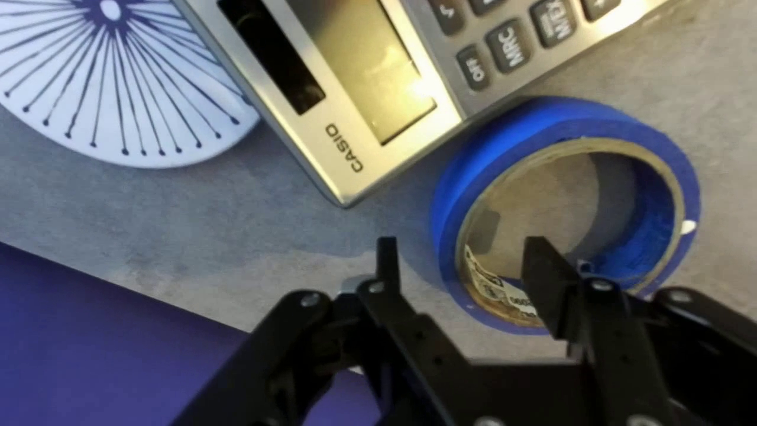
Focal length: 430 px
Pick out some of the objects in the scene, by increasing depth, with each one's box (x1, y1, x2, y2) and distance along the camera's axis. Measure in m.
1. silver calculator: [174, 0, 674, 207]; 0.128 m
2. white round coaster: [0, 0, 259, 168]; 0.137 m
3. blue tape roll: [431, 97, 700, 334]; 0.163 m

